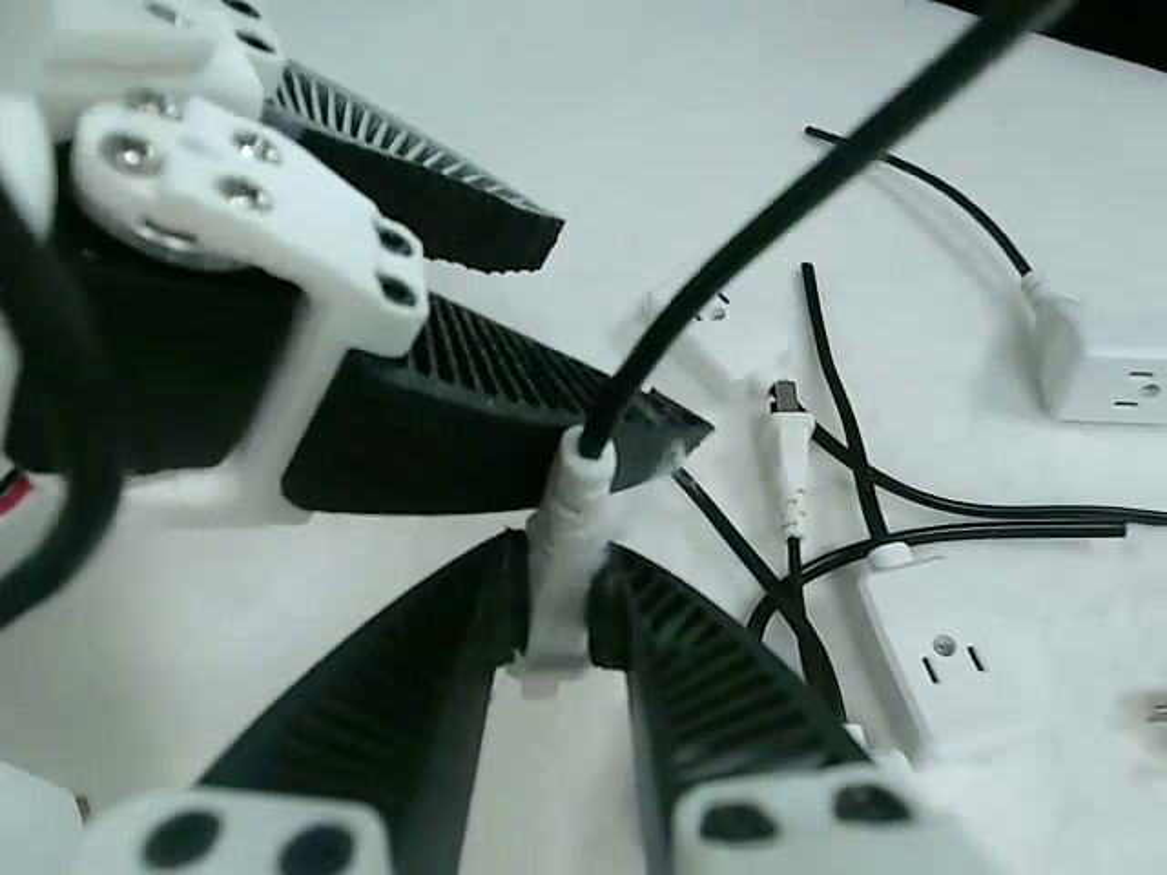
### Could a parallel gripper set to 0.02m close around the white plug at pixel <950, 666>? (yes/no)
no

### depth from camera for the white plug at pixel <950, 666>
8.0in

